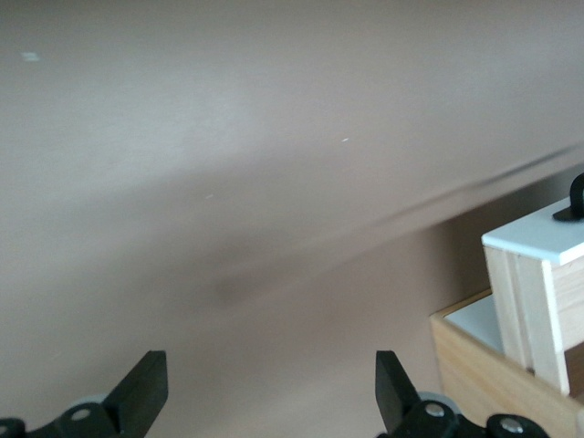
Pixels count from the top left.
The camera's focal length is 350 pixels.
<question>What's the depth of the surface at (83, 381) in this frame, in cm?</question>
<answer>36.5 centimetres.</answer>
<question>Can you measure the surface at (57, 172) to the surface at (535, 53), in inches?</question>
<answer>22.2 inches.</answer>
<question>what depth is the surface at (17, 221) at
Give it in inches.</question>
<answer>12.7 inches.</answer>
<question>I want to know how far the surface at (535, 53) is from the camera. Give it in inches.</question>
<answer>17.5 inches.</answer>
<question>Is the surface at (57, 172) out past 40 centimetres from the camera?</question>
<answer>No.</answer>
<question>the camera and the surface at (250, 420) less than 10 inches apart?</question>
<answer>No.</answer>
